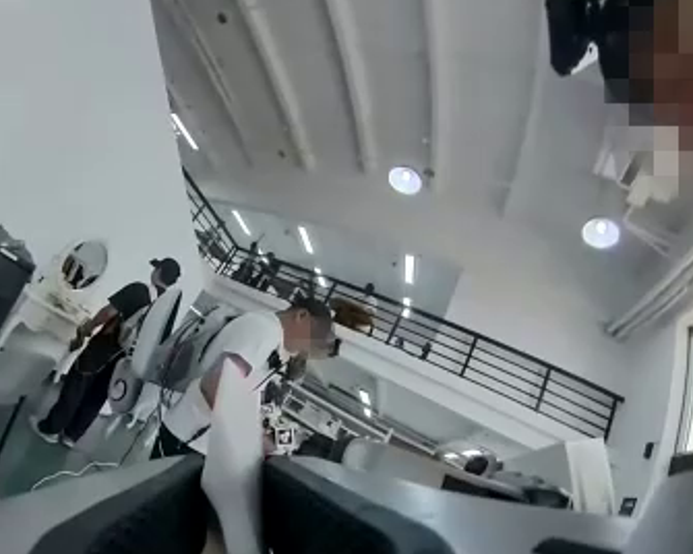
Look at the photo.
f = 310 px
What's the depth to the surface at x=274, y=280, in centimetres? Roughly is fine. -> The camera is 678 cm from the surface at x=274, y=280.
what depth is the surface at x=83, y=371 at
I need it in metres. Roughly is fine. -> The depth is 1.51 m.
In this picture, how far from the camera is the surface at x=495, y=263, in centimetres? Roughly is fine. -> It's 611 cm away.
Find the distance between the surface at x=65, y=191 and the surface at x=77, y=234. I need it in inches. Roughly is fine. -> Around 17 in.
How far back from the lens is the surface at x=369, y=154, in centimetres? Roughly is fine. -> Roughly 644 cm.
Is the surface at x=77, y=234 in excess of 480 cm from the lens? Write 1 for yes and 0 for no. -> 0
